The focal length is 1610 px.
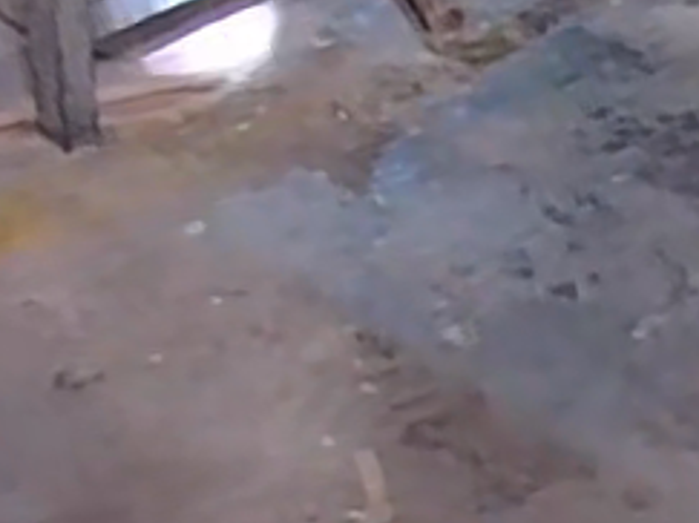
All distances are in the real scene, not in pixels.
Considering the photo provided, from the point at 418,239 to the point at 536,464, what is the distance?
28.1 cm

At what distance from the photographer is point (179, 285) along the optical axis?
1.277 meters

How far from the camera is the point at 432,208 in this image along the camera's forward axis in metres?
1.395

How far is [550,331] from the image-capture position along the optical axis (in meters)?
1.270

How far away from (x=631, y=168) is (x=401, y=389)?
15.17 inches

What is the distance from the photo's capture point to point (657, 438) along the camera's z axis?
1183 mm

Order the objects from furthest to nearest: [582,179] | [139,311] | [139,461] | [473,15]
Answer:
[473,15], [582,179], [139,311], [139,461]

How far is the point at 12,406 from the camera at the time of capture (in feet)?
3.799

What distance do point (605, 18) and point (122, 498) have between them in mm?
776

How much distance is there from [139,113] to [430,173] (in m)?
0.271

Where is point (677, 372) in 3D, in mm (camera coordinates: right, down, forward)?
(247, 84, 1237)

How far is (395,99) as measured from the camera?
1.507 meters

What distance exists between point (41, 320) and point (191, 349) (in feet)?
0.404

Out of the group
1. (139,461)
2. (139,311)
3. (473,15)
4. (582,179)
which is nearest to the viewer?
(139,461)

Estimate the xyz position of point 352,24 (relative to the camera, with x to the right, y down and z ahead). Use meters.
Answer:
(0.003, -0.236, 1.604)

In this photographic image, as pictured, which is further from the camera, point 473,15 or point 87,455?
point 473,15

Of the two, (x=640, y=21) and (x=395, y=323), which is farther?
(x=640, y=21)

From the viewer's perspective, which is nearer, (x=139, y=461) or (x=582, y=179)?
(x=139, y=461)

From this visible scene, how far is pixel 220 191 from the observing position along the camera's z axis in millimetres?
1371

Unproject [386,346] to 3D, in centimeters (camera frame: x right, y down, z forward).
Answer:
(2.8, 6.5, 124.0)

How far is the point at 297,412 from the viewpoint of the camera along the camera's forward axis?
116.6cm

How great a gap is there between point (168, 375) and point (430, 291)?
237 mm

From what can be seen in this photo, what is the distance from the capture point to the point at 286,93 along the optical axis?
4.922 feet
